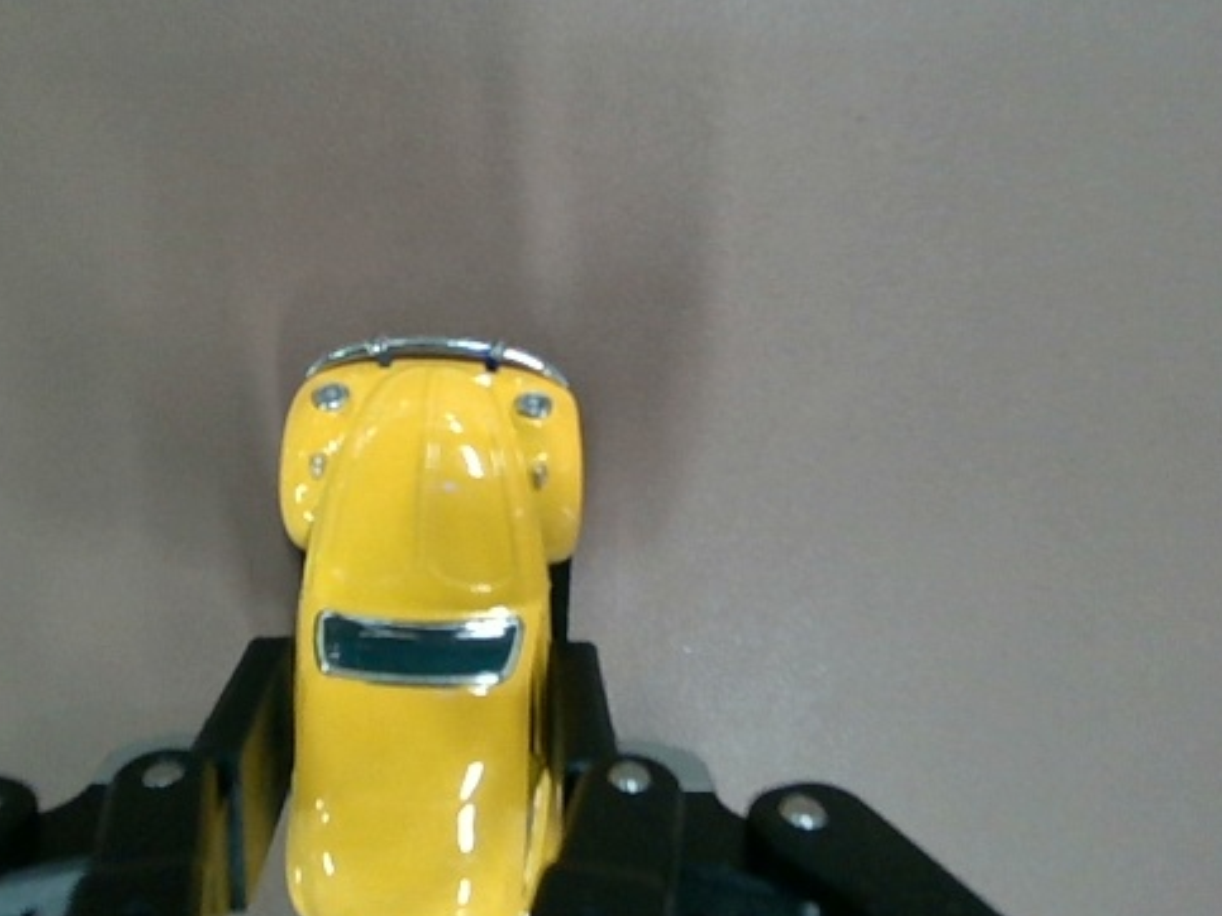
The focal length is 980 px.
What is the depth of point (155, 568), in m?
0.169
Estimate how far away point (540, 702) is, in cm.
14.3
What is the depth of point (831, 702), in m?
0.172
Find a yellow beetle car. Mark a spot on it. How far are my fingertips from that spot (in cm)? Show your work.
Where the fingertips would meet: pixel (427, 697), depth ≈ 16.4 cm
Yellow beetle car: pixel (431, 451), depth ≈ 14.1 cm
Forward = object depth − fingertip depth = 14.1 − 16.4 = -2.3 cm
Right of the fingertips ≈ 0.2 cm
Down from the fingertips ≈ -4.4 cm
Total distance = √(forward² + right² + down²) = √((-2.3)² + 0.2² + (-4.4)²) = 5.0 cm
